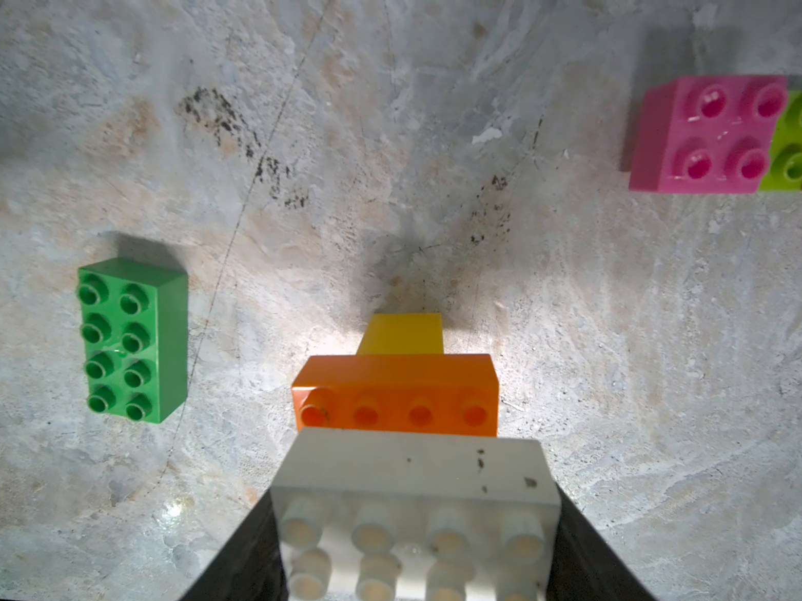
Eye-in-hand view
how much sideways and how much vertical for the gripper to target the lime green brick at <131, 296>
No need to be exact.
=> 0.11 m left; 0.03 m up
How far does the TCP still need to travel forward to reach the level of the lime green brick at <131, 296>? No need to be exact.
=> 0.06 m
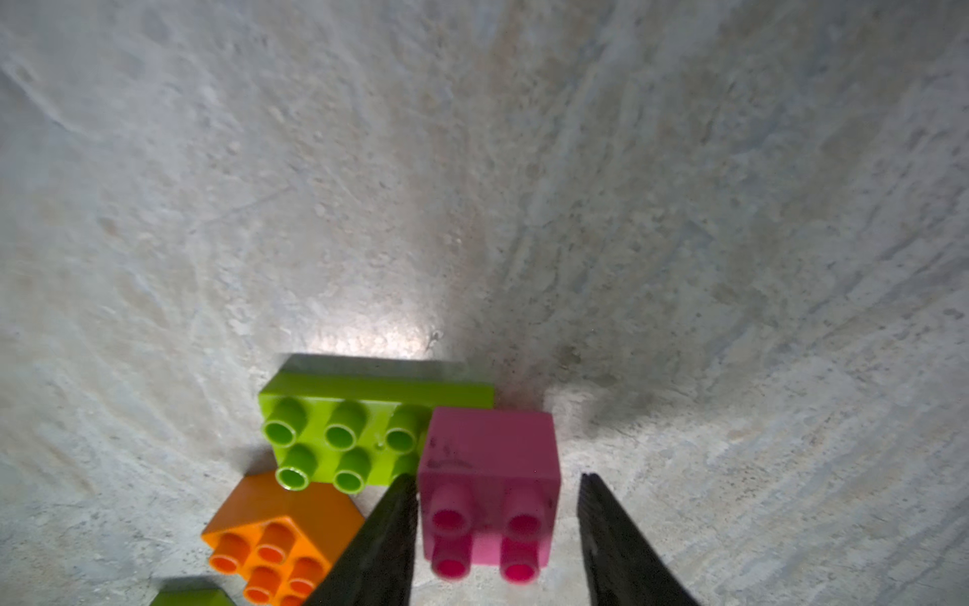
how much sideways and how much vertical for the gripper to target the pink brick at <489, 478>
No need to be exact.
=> 0.00 m left; 0.02 m up
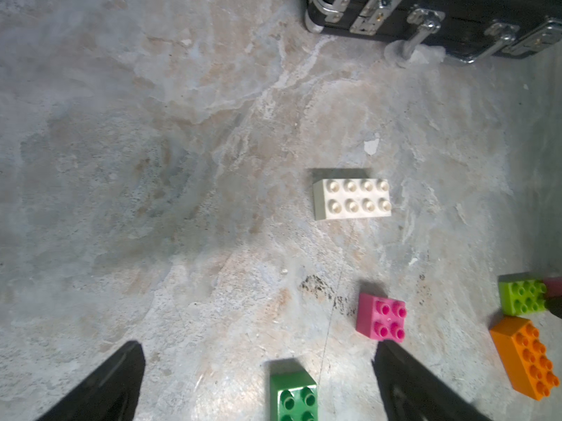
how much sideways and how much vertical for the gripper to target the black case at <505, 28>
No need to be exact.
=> 0.24 m right; 0.14 m up
